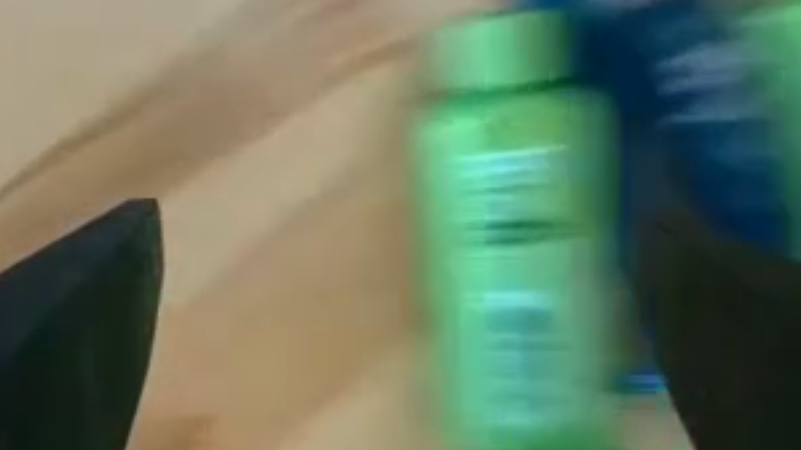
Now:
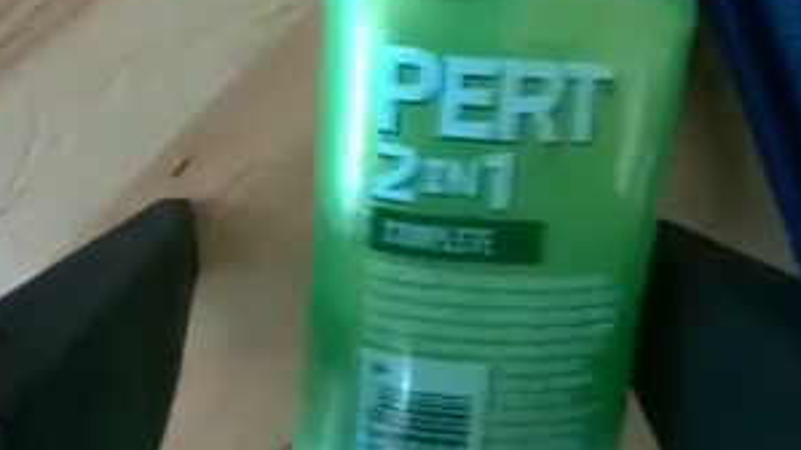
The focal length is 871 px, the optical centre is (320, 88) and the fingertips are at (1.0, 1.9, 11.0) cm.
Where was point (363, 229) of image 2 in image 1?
[464, 238]
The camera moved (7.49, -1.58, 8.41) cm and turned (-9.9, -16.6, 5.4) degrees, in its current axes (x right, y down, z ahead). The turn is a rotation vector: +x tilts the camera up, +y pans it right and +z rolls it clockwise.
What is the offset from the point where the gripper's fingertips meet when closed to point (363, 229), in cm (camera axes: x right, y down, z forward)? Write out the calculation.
Same point in image 1: (464, 238)
Lens distortion: small
Corrected for the turn = (464, 238) rotated by (9.9, 16.6, -5.4) degrees = (748, 64)
Disparity in x = 748 - 363 = 385 px
Pixels from centre = 748 - 320 = 428 px
Depth = (focal length · move right - pixels from centre · move ahead) / disparity = (871 · 7.49 - 428 · 8.41) / 385 = (6523.79 - 3599.48) / 385 = 2924.31 / 385 = 7.6 cm
Right of the camera = (x - centre x) · depth / focal length = (363 - 320) · 7.6 / 871 = 0.4 cm
Down from the camera = (y - centre y) · depth / focal length = (229 - 88) · 7.6 / 871 = 1.2 cm
From the fingertips = (right, down, depth) - fingertips = (0.4, 1.2, 7.6) - (1.0, 1.9, 11.0) = (-0.6, -0.7, -3.4) cm
Would closing now pinch that exact spot? maybe
